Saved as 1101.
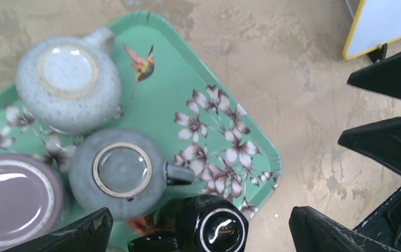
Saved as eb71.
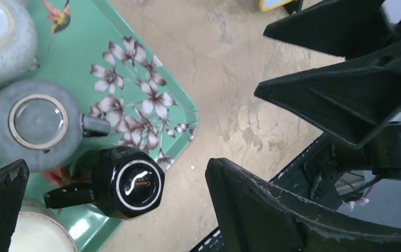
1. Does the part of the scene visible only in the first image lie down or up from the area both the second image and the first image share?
up
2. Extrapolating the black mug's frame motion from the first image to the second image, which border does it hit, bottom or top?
top
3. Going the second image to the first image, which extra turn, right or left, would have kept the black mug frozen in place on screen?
right
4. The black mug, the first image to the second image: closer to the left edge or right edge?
left edge
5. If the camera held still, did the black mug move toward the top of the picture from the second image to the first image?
no
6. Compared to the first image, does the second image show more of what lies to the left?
no
